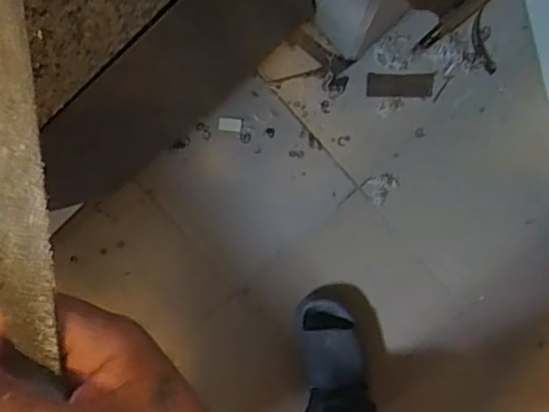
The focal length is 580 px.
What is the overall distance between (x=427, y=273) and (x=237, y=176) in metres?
0.400

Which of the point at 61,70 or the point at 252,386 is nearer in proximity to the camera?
the point at 61,70

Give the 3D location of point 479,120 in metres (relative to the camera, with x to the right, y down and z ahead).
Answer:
(0.370, -0.154, 1.055)

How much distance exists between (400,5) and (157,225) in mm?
595

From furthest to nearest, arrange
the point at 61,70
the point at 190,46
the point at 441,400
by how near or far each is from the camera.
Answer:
1. the point at 441,400
2. the point at 190,46
3. the point at 61,70

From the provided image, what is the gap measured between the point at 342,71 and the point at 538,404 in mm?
718

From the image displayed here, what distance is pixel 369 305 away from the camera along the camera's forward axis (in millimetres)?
1091

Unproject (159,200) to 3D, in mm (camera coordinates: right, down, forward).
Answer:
(-217, -11, 1098)

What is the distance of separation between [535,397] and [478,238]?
32.0 cm

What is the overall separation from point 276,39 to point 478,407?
2.575 ft

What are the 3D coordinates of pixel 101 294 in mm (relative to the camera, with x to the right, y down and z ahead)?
(-334, 170, 1126)

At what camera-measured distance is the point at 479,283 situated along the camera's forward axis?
1.082 m

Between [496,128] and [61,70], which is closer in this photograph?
[61,70]

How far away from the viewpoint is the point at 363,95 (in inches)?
41.59

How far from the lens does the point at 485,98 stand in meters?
1.048

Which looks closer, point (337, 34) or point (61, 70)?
point (61, 70)

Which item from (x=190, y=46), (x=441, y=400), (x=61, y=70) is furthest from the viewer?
(x=441, y=400)

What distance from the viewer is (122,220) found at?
3.628ft

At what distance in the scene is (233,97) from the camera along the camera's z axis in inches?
41.81

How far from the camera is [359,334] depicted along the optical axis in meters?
1.080

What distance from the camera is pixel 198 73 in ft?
3.417

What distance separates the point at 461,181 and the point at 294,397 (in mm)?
516

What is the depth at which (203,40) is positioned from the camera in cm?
102.5
